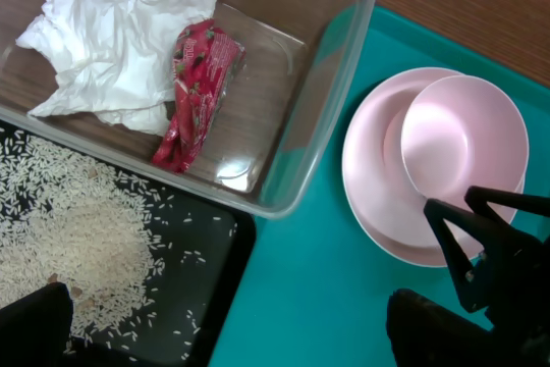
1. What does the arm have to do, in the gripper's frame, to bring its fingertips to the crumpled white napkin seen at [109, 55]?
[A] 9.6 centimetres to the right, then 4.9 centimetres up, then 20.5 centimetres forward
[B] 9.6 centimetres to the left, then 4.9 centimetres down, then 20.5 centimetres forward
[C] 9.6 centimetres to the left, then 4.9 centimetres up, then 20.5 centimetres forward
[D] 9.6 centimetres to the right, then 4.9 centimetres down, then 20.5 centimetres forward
C
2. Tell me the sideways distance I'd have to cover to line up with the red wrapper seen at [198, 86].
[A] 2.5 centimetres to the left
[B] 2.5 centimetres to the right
A
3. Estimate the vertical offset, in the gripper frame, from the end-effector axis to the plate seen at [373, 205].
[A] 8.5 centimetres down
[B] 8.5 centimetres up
A
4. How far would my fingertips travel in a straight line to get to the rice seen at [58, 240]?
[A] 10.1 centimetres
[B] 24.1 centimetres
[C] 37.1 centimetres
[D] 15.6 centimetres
B
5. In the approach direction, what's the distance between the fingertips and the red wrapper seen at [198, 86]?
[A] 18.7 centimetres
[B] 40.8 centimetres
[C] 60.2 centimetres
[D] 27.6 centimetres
A
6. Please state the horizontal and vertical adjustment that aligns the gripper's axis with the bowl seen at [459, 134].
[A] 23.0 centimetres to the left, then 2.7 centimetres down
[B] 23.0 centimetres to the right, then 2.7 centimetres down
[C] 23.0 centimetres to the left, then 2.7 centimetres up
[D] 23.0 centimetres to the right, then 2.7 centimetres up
B
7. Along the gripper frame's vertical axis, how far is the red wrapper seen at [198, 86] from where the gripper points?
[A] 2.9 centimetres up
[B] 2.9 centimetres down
A
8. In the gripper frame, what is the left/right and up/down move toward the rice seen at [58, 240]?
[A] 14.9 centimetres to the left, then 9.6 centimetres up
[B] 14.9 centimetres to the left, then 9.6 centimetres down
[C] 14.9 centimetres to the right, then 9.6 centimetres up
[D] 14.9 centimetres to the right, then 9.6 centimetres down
B
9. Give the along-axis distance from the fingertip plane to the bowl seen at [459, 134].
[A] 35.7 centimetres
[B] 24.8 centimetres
B
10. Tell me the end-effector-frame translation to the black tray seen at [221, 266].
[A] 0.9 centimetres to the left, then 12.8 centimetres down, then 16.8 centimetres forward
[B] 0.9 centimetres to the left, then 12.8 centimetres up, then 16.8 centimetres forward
A
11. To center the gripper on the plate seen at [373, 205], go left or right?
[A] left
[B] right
B
